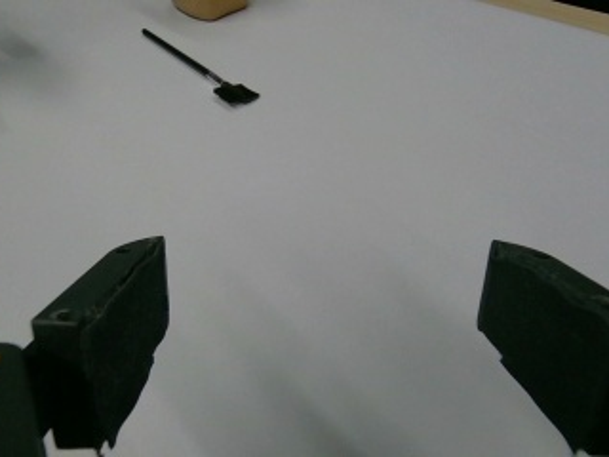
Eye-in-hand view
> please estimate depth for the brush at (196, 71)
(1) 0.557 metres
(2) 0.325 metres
(2) 0.325 metres
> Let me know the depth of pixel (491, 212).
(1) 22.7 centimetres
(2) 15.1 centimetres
(1) 22.7 centimetres
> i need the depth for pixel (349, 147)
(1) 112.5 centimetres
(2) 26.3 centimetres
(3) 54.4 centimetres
(2) 26.3 centimetres
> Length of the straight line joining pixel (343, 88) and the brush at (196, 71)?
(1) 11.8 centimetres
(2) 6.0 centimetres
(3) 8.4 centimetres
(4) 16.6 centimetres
(1) 11.8 centimetres
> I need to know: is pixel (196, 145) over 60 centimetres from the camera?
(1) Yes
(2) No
(2) No
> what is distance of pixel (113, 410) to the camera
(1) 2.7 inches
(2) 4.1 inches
(1) 2.7 inches
